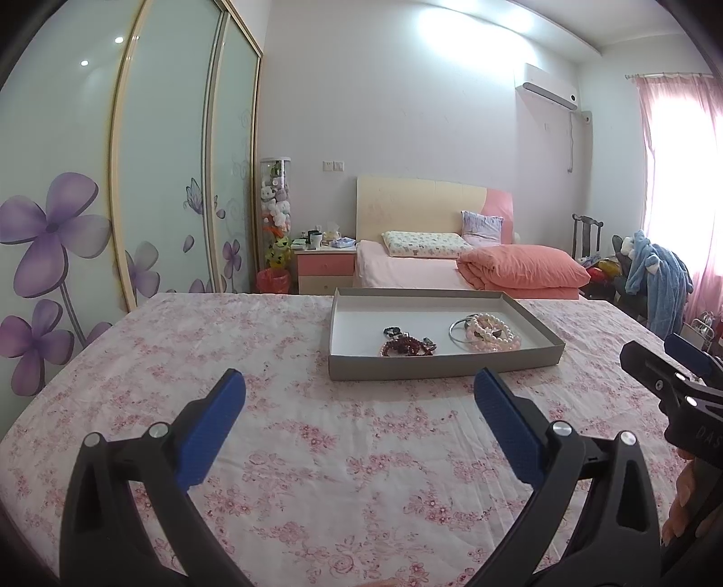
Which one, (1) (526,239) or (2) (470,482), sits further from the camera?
(1) (526,239)

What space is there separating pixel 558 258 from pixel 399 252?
3.533ft

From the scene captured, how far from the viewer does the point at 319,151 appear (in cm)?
209.9

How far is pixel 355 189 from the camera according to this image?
2.241 meters

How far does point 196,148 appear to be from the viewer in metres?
1.160

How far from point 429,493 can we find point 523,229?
9.569ft

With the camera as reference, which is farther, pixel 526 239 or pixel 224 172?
pixel 526 239

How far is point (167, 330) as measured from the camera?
0.373m

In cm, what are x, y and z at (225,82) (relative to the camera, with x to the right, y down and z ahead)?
(-87.3, -137.3, 124.5)

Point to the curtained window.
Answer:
(678, 180)

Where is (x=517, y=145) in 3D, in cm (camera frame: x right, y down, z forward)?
(154.9, -147.5, 213.7)

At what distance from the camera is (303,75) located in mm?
1815

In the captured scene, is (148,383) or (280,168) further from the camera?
(280,168)

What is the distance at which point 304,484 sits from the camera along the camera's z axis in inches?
7.02

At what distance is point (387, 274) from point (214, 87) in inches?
61.26

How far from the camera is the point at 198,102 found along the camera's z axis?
41.20 inches

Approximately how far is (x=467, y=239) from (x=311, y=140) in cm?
155.5

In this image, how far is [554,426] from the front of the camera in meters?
0.062
